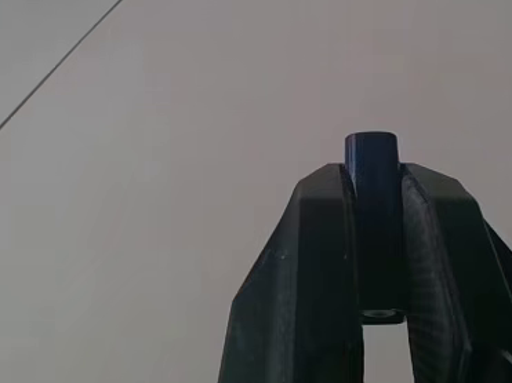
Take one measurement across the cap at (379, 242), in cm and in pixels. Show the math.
Real size ≈ 3.3 cm
Opposite edges: (369, 133), (388, 323)
Apparent size = √((388 - 369)² + (323 - 133)²) = 191 px
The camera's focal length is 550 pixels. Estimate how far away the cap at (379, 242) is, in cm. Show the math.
Distance = focal length × real size / apparent size = 550 × 3.3 / 191 = 9.5 cm
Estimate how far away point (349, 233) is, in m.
0.072
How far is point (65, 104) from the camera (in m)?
0.198
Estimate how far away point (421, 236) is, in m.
0.076
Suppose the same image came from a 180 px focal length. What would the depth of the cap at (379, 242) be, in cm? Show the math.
Distance = focal length × real size / apparent size = 180 × 3.3 / 191 = 3.1 cm
